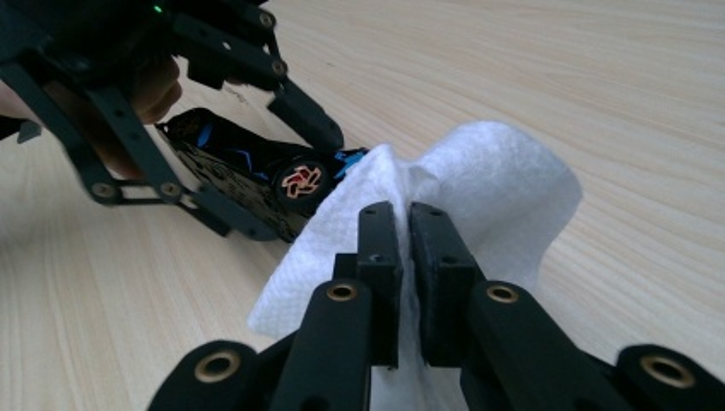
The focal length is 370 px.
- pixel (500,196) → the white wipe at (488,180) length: 0.3 inches.
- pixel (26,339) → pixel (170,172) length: 6.2 inches.
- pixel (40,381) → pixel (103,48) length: 6.7 inches.
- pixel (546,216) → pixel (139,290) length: 8.5 inches.
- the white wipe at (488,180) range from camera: 4.5 inches.
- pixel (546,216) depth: 5.1 inches.
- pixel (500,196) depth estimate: 4.6 inches.
